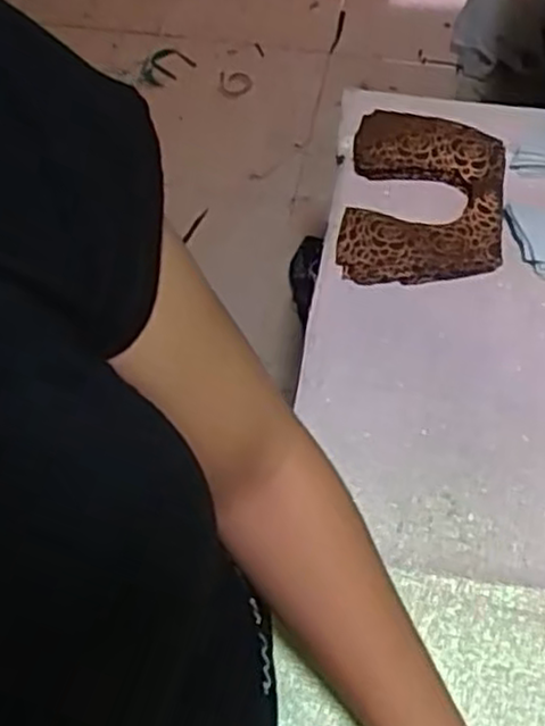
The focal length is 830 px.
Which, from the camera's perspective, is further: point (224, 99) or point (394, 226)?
point (224, 99)

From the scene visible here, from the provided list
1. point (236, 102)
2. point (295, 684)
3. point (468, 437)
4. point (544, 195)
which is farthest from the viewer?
point (236, 102)

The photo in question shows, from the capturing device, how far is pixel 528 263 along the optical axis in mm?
672

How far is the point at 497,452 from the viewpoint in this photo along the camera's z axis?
61.6 centimetres

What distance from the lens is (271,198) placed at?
1701 millimetres

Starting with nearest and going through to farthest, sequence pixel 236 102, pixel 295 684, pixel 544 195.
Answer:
pixel 295 684 < pixel 544 195 < pixel 236 102

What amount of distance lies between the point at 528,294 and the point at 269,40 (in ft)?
4.824

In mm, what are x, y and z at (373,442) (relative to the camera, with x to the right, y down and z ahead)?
(77, 60, 627)

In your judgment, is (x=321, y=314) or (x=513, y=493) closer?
(x=513, y=493)

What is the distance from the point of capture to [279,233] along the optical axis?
1699 millimetres

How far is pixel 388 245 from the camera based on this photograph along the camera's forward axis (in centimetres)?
67.6

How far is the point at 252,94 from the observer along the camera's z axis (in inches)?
70.94

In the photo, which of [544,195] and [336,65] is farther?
[336,65]

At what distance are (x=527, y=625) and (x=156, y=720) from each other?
27.2cm

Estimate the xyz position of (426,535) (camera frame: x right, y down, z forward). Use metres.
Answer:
(0.110, 0.123, 0.593)

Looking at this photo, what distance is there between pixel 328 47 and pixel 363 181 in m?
1.200

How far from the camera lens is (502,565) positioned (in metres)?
0.580

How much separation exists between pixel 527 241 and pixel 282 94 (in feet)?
4.032

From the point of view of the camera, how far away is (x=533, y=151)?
0.707m

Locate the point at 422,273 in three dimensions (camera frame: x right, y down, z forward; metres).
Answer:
(0.124, -0.074, 0.671)

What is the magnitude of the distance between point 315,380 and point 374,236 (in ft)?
0.434

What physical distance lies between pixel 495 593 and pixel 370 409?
16.0 centimetres

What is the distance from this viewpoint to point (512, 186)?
0.723 metres
